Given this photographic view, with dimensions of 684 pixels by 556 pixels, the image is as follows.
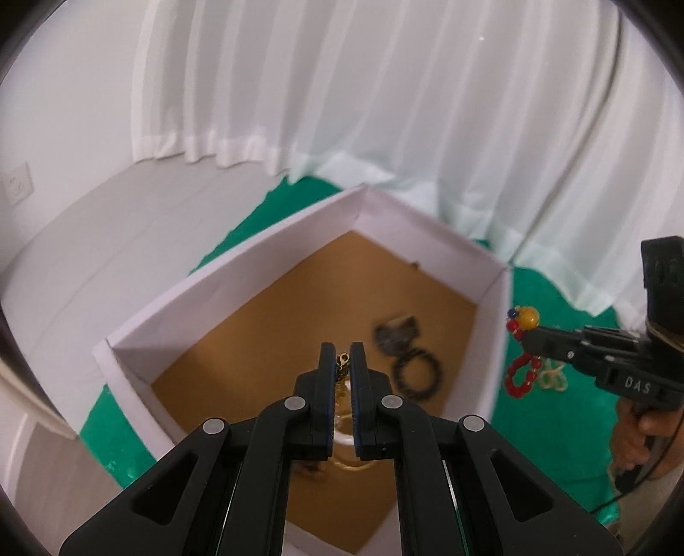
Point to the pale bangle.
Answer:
(342,436)

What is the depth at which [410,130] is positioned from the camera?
1.651ft

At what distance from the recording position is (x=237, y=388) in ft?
0.843

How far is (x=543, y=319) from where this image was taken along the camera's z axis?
46.1 centimetres

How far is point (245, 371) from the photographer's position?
27.3 centimetres

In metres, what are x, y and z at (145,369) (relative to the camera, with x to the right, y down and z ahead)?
(-0.204, 0.091, 0.211)

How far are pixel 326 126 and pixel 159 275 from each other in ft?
1.545

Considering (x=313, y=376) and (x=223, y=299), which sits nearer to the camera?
(x=313, y=376)

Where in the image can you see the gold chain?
(342, 364)

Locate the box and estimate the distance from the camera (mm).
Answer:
[236,304], 317 mm

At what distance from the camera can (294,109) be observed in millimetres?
524

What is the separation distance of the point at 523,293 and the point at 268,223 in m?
0.588

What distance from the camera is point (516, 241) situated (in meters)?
0.542

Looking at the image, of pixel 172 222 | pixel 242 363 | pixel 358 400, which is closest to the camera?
pixel 358 400

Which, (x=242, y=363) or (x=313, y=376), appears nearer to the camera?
(x=313, y=376)

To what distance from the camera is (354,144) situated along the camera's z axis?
22.90 inches

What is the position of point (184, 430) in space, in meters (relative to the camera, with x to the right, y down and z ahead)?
(-0.160, 0.153, 0.207)

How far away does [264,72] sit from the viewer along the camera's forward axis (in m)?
0.491

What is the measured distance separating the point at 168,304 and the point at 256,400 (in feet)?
0.445

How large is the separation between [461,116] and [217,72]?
62.4 centimetres
